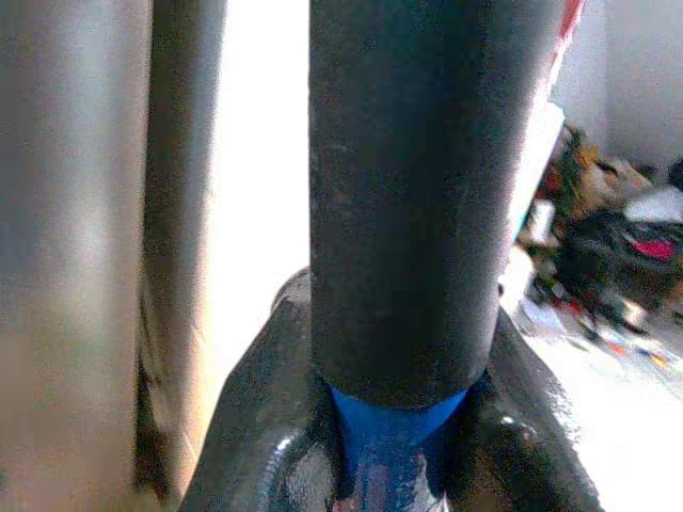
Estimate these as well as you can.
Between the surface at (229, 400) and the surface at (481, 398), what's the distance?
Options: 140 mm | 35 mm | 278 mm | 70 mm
35 mm
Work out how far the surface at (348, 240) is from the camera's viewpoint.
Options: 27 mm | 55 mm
55 mm
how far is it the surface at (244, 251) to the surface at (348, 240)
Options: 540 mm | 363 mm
540 mm
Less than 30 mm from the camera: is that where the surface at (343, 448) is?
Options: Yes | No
No
